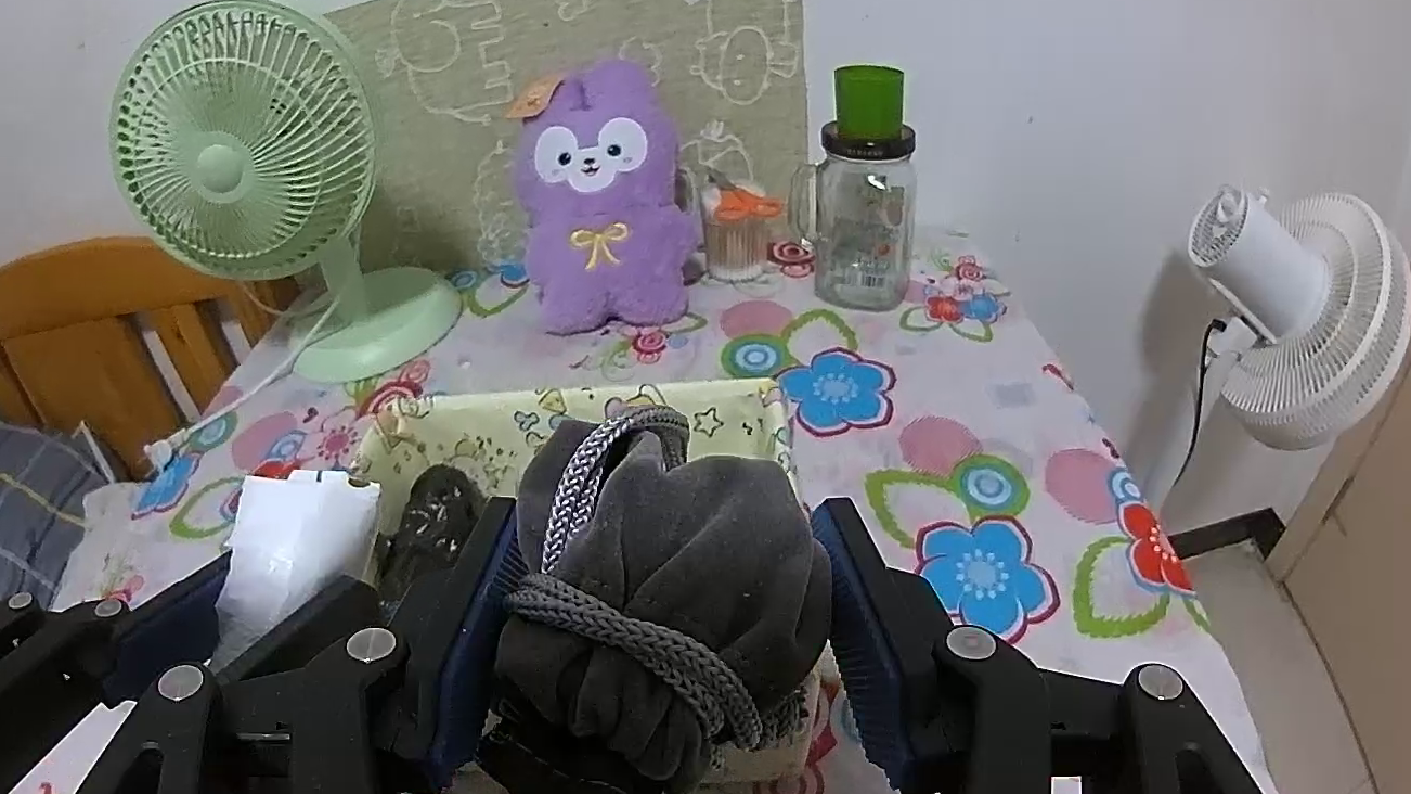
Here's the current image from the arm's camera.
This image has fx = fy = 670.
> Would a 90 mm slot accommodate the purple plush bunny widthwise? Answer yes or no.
No
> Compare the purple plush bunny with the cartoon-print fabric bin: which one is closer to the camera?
cartoon-print fabric bin
